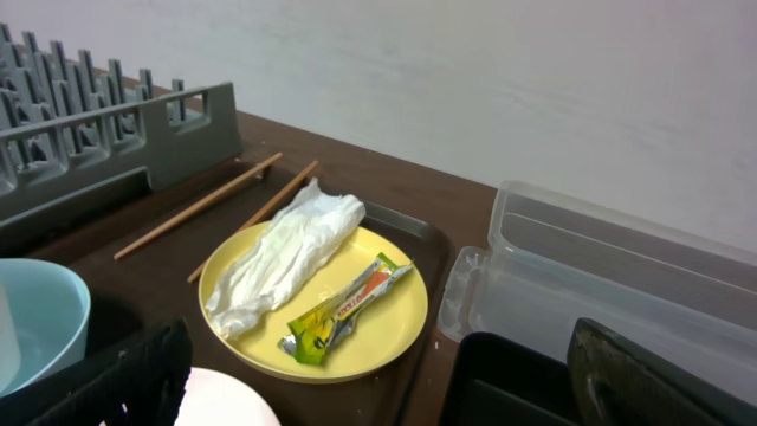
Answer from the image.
Project the fingertip-to-yellow plate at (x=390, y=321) vector onto the approach axis: how long is it?
About 17.8 centimeters.
The dark-brown serving tray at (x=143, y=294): how far in front of the fingers, along the direction the hand points?
About 17.1 centimeters.
Along the line the hand is pointing, how far ahead of the fingertips does the light-blue bowl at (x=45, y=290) lie?
About 12.9 centimeters.
Which way should I jog the tool to line it up with the yellow plate, left or right?
Right.
The gripper must shift which way to line up with the dark-brown serving tray, left or right?
Left.
What side-to-side motion aligns the claw with the light-blue bowl?
Left 21.4 centimeters.
